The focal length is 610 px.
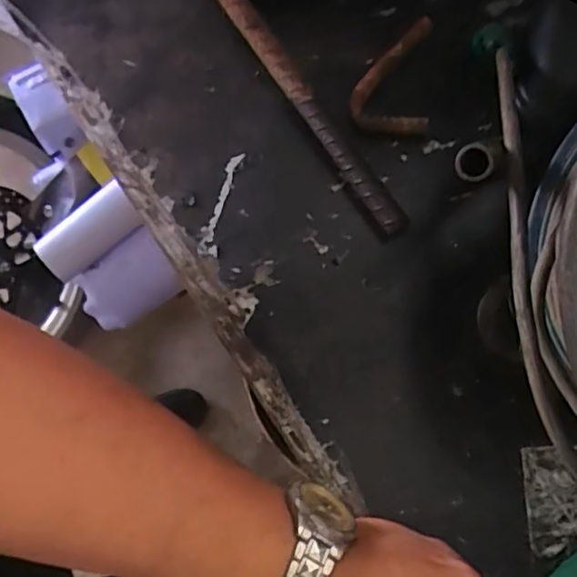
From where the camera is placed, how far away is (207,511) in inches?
10.30

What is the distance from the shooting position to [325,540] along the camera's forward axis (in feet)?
0.936

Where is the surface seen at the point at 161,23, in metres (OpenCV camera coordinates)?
(-0.083, -0.174, 0.398)

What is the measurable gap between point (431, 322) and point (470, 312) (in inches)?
0.95

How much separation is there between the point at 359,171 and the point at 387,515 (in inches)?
8.00

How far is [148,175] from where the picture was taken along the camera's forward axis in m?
0.389

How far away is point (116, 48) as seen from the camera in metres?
0.400

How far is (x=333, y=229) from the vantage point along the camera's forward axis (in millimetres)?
376

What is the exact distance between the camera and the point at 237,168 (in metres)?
0.385

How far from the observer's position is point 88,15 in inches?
16.47

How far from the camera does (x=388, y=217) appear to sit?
36.2 cm

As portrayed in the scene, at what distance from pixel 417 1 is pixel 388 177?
0.128 meters

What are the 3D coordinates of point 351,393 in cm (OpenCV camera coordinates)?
(3.7, 6.2, 35.9)

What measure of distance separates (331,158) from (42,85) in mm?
632

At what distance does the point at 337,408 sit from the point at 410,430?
0.149 ft

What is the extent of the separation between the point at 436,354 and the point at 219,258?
0.144 metres

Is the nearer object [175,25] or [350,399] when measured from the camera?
[350,399]

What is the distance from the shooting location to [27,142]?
1037mm

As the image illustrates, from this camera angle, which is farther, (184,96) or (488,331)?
(184,96)

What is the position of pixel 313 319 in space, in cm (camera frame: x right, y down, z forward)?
(1.5, 1.9, 36.5)
